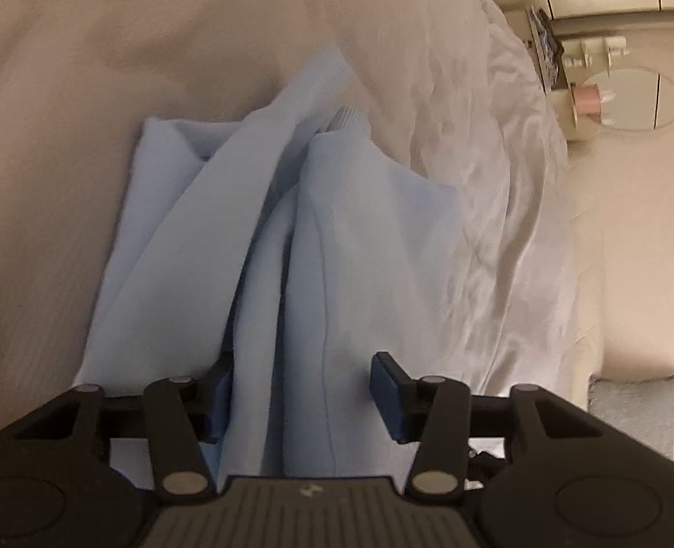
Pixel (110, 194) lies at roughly 10.6 cm from the camera.
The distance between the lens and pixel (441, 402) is 9.2 cm.
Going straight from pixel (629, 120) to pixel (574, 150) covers 38.3 cm.
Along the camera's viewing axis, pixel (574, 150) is 129.5 cm out.
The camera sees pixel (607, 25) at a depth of 141.2 cm.
